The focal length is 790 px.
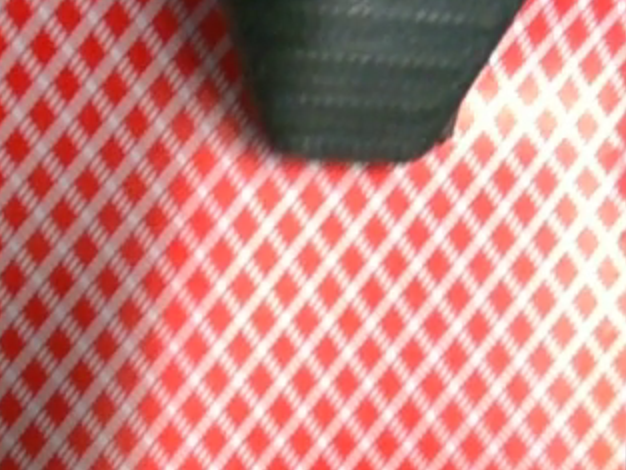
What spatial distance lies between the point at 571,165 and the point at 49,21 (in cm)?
4.6

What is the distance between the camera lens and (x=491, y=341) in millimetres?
71

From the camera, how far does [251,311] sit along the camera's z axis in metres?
0.07

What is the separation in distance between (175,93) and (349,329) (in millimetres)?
25

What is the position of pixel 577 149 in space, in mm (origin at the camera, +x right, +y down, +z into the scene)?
(23, -7, 71)

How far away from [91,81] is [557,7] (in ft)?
0.13

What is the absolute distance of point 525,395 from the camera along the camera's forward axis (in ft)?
0.24

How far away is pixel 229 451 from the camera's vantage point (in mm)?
68

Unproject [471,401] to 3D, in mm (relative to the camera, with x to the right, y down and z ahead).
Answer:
(14, 15, 71)

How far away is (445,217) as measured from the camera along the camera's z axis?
69mm

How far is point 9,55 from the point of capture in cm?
6.5

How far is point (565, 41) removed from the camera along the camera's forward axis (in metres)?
0.07

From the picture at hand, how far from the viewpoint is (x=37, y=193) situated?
0.07 metres

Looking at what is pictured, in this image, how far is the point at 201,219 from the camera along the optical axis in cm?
6.7

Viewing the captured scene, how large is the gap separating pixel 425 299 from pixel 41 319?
3.3cm

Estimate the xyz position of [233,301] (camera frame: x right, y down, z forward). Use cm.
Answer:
(-0.7, 0.6, 6.7)

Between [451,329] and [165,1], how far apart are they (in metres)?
0.04
